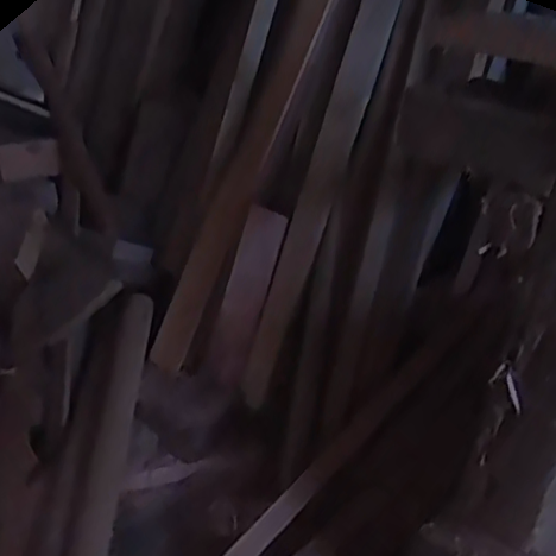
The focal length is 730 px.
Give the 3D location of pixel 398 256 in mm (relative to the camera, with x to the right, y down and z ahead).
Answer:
(162, -29, 986)

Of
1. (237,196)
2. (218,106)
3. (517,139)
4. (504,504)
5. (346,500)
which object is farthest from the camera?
(218,106)

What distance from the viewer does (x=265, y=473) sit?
1013 millimetres

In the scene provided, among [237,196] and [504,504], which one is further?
[237,196]

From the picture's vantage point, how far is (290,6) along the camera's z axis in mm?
1069

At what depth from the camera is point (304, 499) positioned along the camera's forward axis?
89.6 centimetres

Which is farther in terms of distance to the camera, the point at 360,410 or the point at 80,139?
the point at 80,139

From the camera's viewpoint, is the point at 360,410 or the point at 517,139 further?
the point at 360,410

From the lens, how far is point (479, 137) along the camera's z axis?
57.3 centimetres

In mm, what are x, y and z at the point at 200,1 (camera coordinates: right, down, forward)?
(-138, -489, 1325)

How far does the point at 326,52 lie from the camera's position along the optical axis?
1055mm

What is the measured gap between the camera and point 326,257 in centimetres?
104.9

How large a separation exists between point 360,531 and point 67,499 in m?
0.378

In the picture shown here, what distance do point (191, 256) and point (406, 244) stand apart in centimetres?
33.0

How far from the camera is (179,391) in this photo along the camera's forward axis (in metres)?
1.101

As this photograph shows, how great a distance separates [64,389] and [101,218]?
1.089ft

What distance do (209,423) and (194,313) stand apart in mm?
165

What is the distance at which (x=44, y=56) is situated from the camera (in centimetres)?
137.4

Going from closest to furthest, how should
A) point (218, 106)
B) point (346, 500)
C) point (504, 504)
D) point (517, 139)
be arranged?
point (517, 139) → point (504, 504) → point (346, 500) → point (218, 106)

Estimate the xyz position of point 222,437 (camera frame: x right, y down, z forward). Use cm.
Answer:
(-8.0, 23.1, 105.3)

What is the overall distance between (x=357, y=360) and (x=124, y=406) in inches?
12.97

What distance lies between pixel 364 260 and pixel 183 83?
1.721 ft

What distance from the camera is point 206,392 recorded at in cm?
109.0
